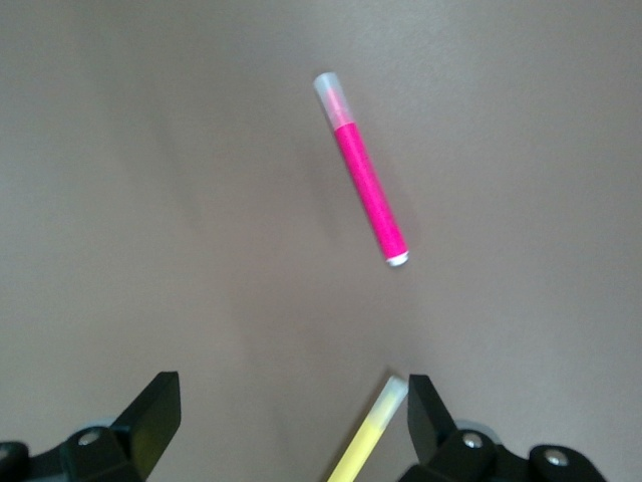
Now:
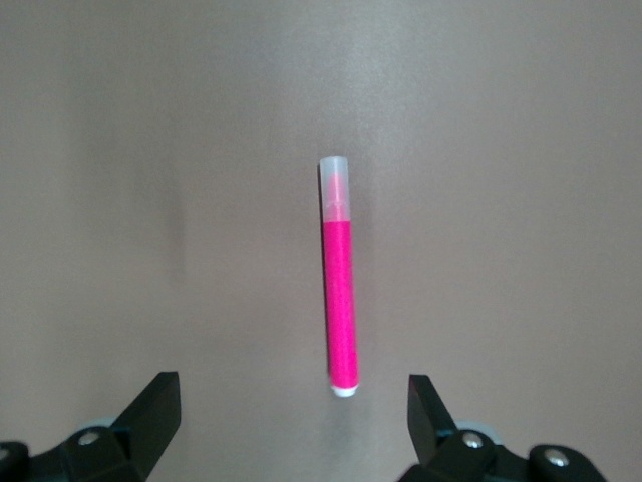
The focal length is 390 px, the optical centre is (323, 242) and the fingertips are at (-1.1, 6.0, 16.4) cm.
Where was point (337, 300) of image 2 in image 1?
[365, 189]
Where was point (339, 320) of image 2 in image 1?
[372, 204]
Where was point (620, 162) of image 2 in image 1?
out of view
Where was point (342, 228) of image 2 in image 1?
[349, 129]
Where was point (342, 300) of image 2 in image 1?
[369, 188]
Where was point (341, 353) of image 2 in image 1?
[383, 231]
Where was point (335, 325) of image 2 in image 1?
[370, 208]
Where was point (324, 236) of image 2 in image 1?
[338, 141]
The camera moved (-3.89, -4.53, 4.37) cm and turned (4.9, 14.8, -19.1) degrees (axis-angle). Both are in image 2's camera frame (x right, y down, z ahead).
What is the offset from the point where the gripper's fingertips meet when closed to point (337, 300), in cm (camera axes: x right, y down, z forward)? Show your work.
Same point in image 1: (365, 189)
Lens distortion: small
With the camera's turn undone = (365, 189) rotated by (-4.9, -14.8, 19.1) degrees = (275, 222)
Disparity in y = 222 - 300 = -78 px
Pixels from centre = 222 - 242 = -20 px
Depth = (focal length × move down - pixels from centre × move ahead) / disparity = (390 × (-4.53) - (-20) × 4.37) / (-78) = (-1766.7 - (-87.4)) / (-78) = -1679.3 / (-78) = 21.5 cm
Right of the camera = (x - centre x) × depth / focal length = (337 - 323) × 21.5 / 390 = 0.8 cm
Down from the camera = (y - centre y) × depth / focal length = (300 - 242) × 21.5 / 390 = 3.2 cm
Offset = (right, down, depth) - fingertips = (0.8, 3.2, 21.5) - (-1.1, 6.0, 16.4) = (1.9, -2.8, 5.1) cm
Between the fingers? no
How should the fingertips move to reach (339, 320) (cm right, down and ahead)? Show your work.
Same point in image 1: (372, 204)
Lens distortion: small
With the camera's turn undone = (372, 204) rotated by (-4.9, -14.8, 19.1) degrees = (277, 238)
Disparity in y = 238 - 320 = -82 px
Pixels from centre = 238 - 242 = -4 px
Depth = (focal length × move down - pixels from centre × move ahead) / disparity = (390 × (-4.53) - (-4) × 4.37) / (-82) = (-1766.7 - (-17.48)) / (-82) = -1749.22 / (-82) = 21.3 cm
Right of the camera = (x - centre x) × depth / focal length = (339 - 323) × 21.3 / 390 = 0.9 cm
Down from the camera = (y - centre y) × depth / focal length = (320 - 242) × 21.3 / 390 = 4.3 cm
Offset = (right, down, depth) - fingertips = (0.9, 4.3, 21.3) - (-1.1, 6.0, 16.4) = (2.0, -1.7, 4.9) cm
Between the fingers? no
